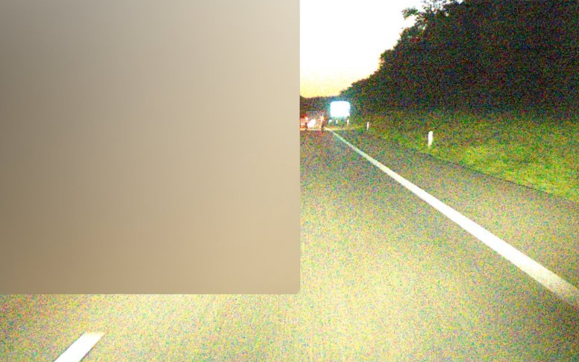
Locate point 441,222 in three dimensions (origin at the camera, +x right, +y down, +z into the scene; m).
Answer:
(2.33, 0.60, 14.84)

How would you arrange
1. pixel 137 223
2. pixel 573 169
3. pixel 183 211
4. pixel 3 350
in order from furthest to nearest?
pixel 573 169, pixel 183 211, pixel 137 223, pixel 3 350

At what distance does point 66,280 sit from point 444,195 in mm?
11913

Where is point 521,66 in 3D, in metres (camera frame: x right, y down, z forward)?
(13.61, -6.39, 55.73)

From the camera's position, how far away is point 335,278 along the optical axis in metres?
9.34

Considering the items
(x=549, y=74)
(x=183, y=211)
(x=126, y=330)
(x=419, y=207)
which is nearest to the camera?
(x=126, y=330)

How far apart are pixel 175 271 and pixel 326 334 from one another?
3.00 m

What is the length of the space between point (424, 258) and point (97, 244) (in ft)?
12.9

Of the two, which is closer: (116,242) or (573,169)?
(116,242)

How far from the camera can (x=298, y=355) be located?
21.1ft

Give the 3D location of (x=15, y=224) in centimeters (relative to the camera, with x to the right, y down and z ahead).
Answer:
(-377, 56, 1357)

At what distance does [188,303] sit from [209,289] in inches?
24.6

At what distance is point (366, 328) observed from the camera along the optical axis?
23.6 feet

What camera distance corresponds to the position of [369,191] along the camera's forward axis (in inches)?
813

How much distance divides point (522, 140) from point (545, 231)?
87.6ft

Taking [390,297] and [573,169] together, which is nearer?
[390,297]

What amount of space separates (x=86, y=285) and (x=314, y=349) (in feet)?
9.84

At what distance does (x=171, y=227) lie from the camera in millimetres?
13469

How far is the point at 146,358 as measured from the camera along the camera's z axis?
6.28m

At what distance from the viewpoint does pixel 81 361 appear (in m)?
6.25

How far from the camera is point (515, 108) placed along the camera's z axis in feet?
172

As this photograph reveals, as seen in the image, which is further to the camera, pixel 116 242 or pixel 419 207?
pixel 419 207

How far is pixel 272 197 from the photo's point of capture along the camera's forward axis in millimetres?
18847
